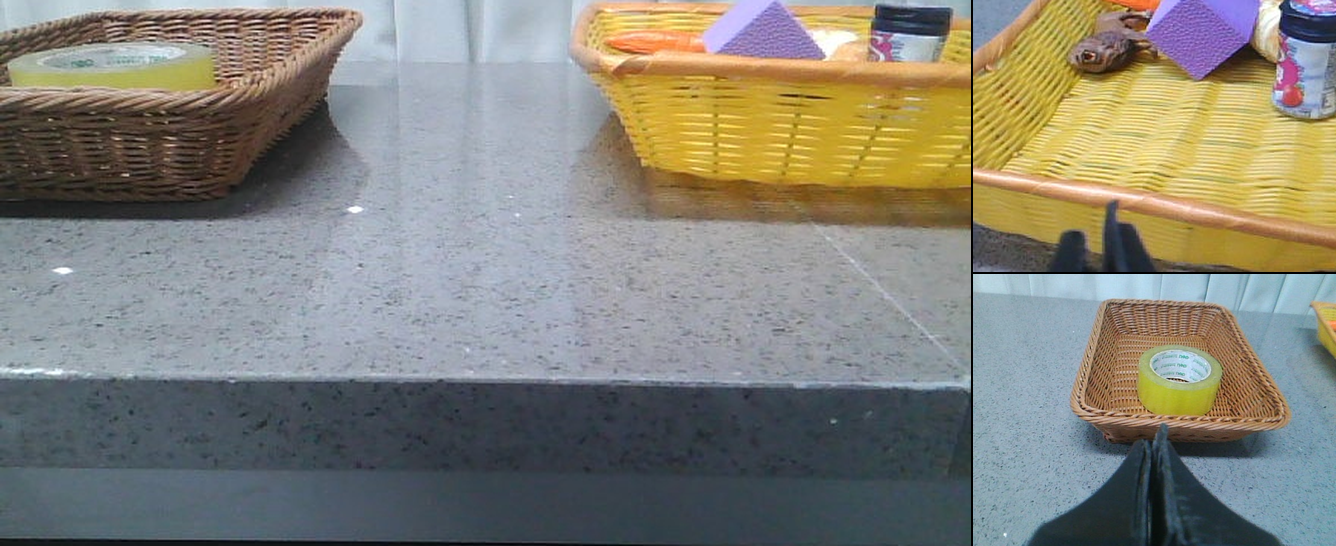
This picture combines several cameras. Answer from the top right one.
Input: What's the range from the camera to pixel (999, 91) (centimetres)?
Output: Roughly 43.2 centimetres from the viewpoint.
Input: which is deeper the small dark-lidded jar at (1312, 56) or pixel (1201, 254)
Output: That's the small dark-lidded jar at (1312, 56).
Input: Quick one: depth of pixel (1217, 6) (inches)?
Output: The depth is 18.4 inches.
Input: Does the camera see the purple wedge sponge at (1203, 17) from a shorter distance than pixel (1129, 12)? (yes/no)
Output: Yes
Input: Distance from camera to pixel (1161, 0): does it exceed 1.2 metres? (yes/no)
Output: No
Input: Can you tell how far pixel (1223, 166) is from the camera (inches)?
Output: Estimated at 16.2 inches.
